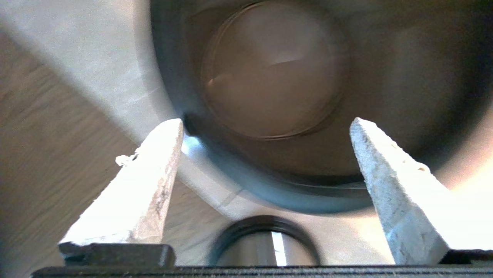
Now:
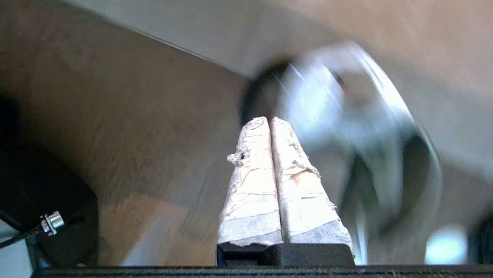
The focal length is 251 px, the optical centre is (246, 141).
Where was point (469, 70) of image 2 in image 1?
out of view
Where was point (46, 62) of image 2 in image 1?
[25, 127]
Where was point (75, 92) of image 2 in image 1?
[43, 166]
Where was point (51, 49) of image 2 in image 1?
[38, 117]
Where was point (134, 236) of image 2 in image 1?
out of view
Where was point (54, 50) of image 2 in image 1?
[40, 118]
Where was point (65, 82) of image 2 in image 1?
[36, 153]
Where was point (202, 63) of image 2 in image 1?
[194, 187]
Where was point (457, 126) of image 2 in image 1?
out of view
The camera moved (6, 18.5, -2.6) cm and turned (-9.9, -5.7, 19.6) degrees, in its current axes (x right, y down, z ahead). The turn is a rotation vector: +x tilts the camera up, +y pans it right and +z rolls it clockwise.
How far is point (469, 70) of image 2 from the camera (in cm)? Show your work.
Match in image 1: out of view, so can't triangulate
Depth by eye ≈ 52.8 cm
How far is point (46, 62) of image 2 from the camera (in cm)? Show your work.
Match in image 1: (25, 127)
Lens distortion: small
Corrected for the turn = (25, 127) rotated by (9.9, 5.7, -19.6) degrees = (66, 152)
Parallax in y = 152 - 62 = 90 px
Pixels from centre = 152 - 141 = 11 px
Depth = (focal length · move down - pixels from centre · move ahead) / parallax = (251 · 18.5 - 11 · (-2.6)) / 90 = (4643.5 - (-28.6)) / 90 = 4672.1 / 90 = 51.9 cm
